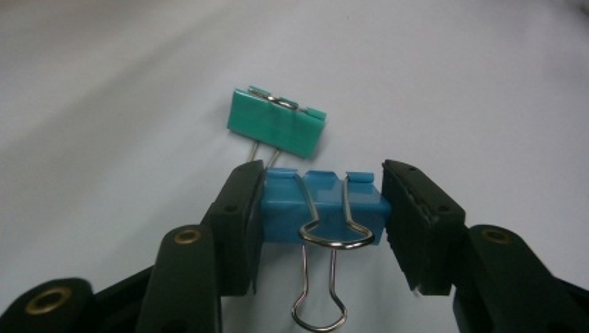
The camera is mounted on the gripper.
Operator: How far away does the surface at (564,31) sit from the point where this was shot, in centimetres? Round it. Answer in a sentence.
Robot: The depth is 26 cm.
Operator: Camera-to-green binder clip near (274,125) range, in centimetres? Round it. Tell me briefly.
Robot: Maybe 13 cm.
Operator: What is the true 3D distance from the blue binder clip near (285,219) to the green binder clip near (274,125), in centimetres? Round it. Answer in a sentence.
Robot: My estimate is 6 cm.
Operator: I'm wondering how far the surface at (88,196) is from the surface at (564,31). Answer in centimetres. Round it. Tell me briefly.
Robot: Somewhere around 37 cm.
